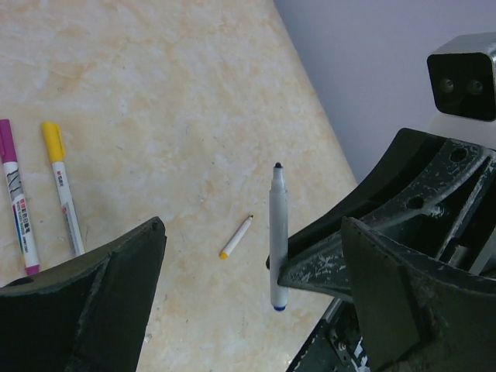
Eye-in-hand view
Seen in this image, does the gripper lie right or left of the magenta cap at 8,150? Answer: right
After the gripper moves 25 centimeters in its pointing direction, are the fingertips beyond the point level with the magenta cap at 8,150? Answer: yes
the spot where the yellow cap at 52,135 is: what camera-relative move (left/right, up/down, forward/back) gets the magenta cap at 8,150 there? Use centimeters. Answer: 2.0 centimeters right, 1.8 centimeters up, 2.8 centimeters forward
